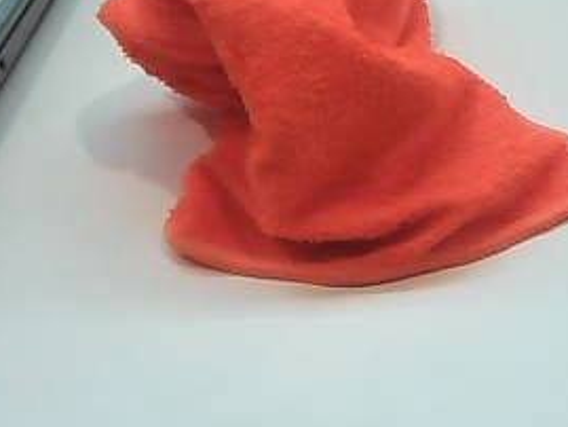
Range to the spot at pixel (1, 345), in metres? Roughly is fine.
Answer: 0.27 metres
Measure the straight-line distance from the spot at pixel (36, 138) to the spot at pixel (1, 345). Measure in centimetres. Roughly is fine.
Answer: 9 centimetres
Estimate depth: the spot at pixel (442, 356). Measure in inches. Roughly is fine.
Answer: 10 inches
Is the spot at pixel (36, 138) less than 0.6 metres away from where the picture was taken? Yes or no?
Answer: yes
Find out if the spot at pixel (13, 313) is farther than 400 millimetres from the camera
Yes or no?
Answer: no
